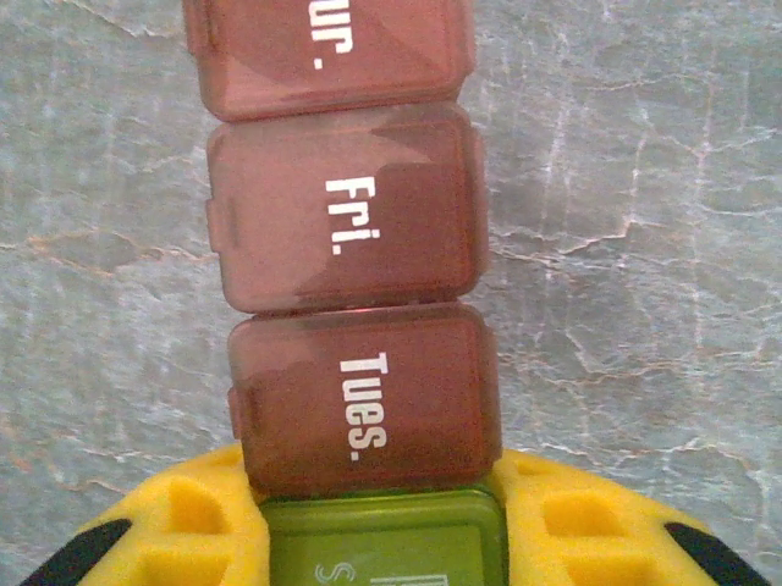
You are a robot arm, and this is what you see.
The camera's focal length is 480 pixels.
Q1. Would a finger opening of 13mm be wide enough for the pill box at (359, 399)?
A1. no

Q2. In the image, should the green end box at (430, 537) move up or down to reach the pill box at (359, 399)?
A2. up

